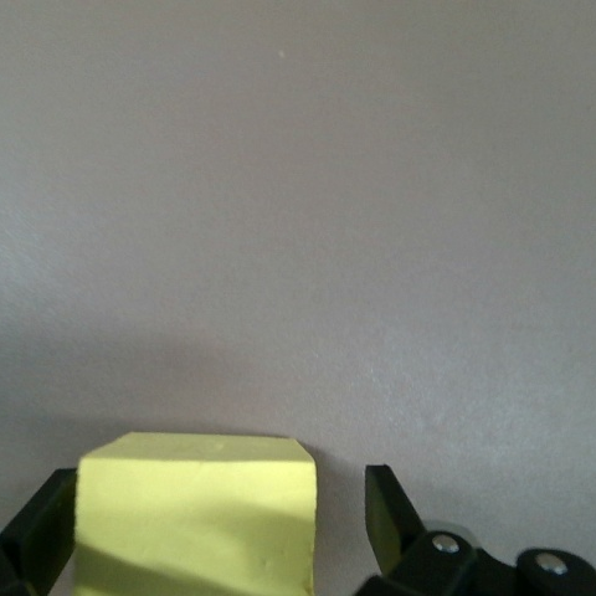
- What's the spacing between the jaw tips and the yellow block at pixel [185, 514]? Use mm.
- around 39 millimeters
